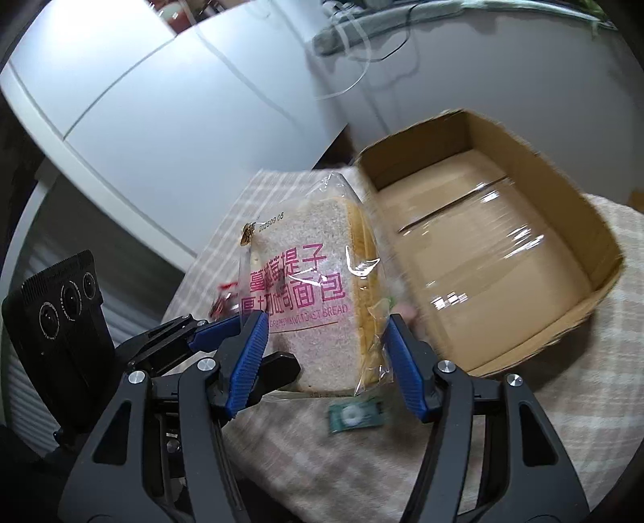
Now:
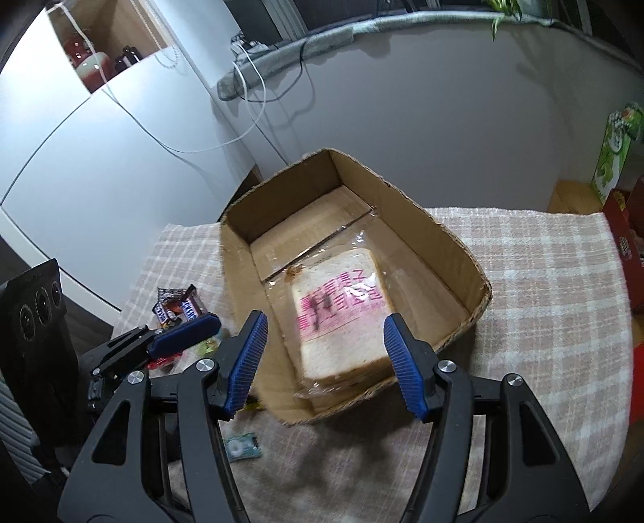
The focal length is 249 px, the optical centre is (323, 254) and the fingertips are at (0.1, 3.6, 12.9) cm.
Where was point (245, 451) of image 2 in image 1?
[364, 419]
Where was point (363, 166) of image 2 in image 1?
[507, 132]
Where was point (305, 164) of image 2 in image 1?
[444, 120]
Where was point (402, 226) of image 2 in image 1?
[540, 196]
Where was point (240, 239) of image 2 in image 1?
[372, 186]
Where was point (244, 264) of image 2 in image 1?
[378, 210]
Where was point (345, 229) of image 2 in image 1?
[483, 190]
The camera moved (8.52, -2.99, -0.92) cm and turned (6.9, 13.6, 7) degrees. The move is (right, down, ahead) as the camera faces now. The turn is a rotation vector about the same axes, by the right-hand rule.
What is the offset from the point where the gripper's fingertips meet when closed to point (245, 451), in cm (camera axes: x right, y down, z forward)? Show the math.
Match in image 1: (364, 419)
Lens distortion: too large to triangulate
Depth by eye ≈ 16.9 cm
Right of the camera ≈ -7.3 cm
Down from the camera ≈ 18.4 cm
From the fingertips = (right, down, depth) − fingertips = (-7.3, 18.4, 16.9) − (0.1, 3.6, 12.9) = (-7.4, 14.8, 4.0) cm
If I closed now, would that point be between the fingertips? no
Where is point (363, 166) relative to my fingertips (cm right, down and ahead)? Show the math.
Match in image 1: (507, 132)
Lens distortion: too large to triangulate
Depth by eye ≈ 24.2 cm
Right of the camera ≈ 4.1 cm
Down from the camera ≈ -9.1 cm
From the fingertips = (right, down, depth) − fingertips = (4.1, -9.1, 24.2) − (0.1, 3.6, 12.9) = (4.0, -12.7, 11.3) cm
If I closed now, would that point be between the fingertips? no
